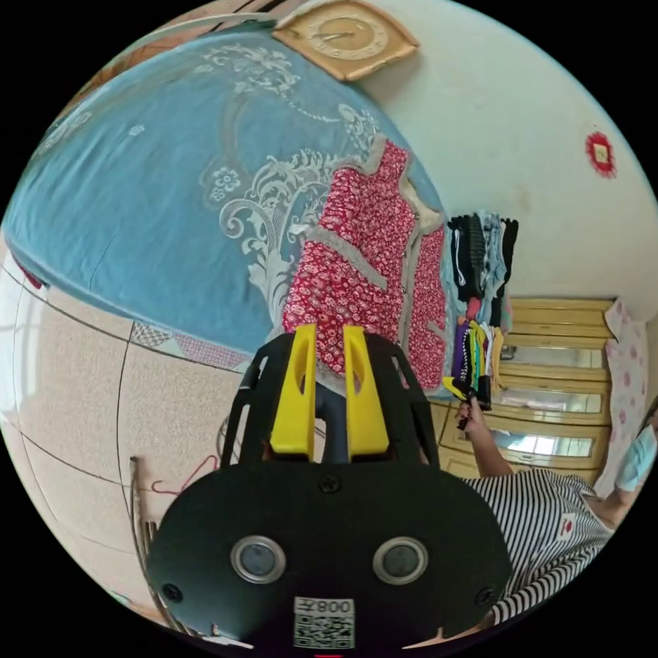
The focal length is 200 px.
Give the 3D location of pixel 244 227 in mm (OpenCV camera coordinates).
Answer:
(-123, -148, 252)

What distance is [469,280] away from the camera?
93.0cm

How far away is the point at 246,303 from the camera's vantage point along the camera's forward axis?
26.1cm

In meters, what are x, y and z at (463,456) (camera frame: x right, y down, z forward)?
(1.385, 1.293, 1.478)

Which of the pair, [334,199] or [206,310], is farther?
[334,199]

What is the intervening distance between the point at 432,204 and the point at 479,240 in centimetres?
33.7

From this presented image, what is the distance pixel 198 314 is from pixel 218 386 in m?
0.680

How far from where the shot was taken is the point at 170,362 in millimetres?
624

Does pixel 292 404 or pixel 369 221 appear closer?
pixel 292 404

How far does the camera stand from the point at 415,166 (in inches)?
27.78

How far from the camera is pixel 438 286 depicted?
71.7cm

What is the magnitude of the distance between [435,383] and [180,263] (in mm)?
759

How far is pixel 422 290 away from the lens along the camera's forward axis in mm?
615

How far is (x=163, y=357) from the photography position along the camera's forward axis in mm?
604

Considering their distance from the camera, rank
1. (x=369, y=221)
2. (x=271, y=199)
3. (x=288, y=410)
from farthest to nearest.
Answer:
1. (x=369, y=221)
2. (x=271, y=199)
3. (x=288, y=410)

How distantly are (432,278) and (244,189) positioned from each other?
688mm

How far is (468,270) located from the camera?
2.928 feet

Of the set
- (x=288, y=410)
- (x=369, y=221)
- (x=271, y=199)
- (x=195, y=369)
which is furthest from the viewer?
(x=195, y=369)

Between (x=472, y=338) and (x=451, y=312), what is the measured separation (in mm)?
234

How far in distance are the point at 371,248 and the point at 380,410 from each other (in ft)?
1.317

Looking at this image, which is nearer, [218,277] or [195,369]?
[218,277]

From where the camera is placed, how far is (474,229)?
87.0 centimetres

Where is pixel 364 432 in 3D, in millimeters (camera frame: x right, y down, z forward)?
(13, 38, 65)
